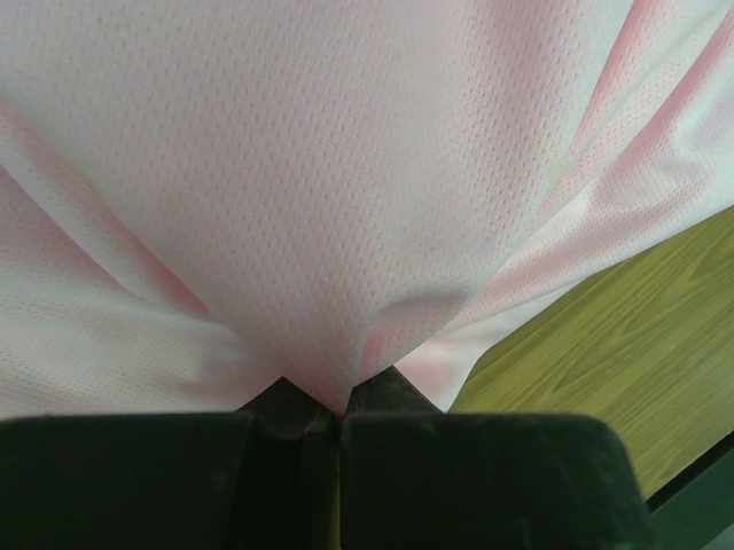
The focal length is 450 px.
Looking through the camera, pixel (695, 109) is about 15.3cm away.
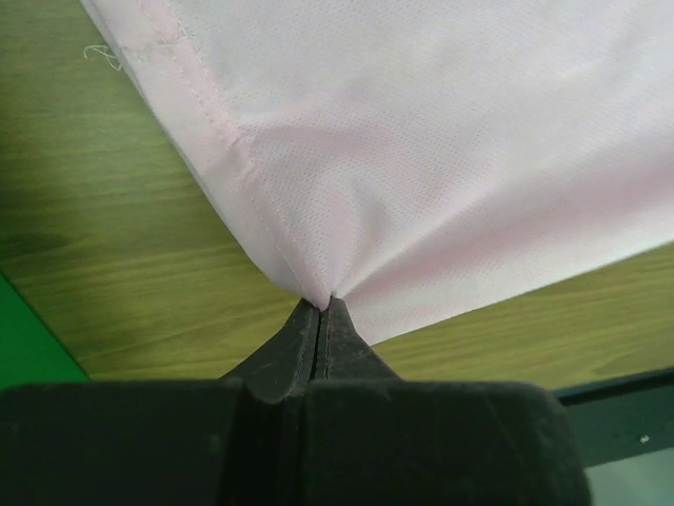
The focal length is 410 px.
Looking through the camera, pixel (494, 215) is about 17.6cm away.
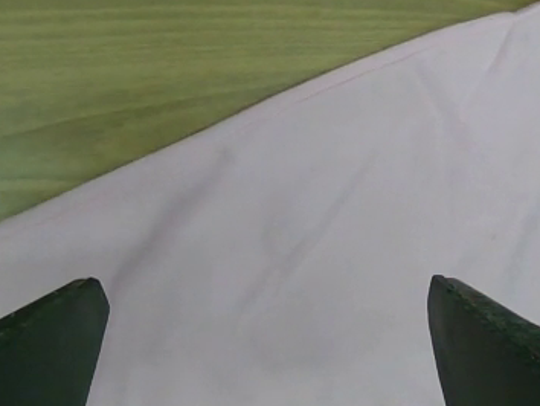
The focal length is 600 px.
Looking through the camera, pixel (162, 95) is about 26.0cm away.
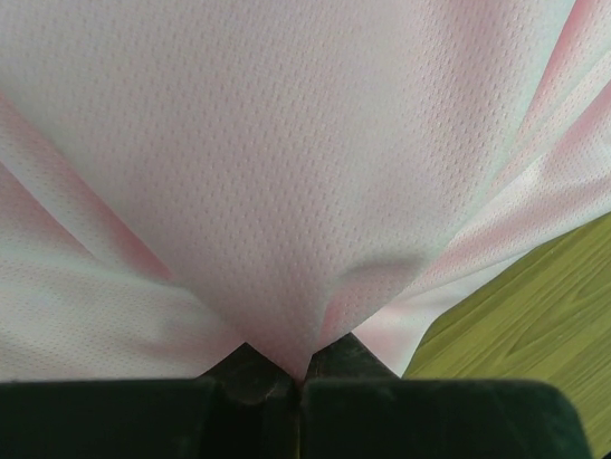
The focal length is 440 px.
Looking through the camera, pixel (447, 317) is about 19.4cm away.
